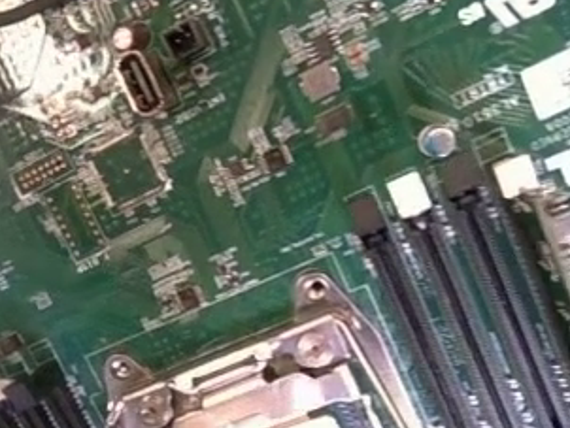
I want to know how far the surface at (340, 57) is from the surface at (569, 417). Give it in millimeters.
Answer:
My estimate is 100 mm.
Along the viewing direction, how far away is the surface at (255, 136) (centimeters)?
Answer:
The camera is 18.1 cm from the surface at (255, 136).
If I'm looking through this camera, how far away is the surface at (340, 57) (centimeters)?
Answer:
About 17.6 cm.
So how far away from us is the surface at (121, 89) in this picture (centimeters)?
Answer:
18.2 cm or so.
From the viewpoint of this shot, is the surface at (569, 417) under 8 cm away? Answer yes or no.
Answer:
no
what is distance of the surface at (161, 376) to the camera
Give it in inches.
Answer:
The surface at (161, 376) sits about 7.5 in away.
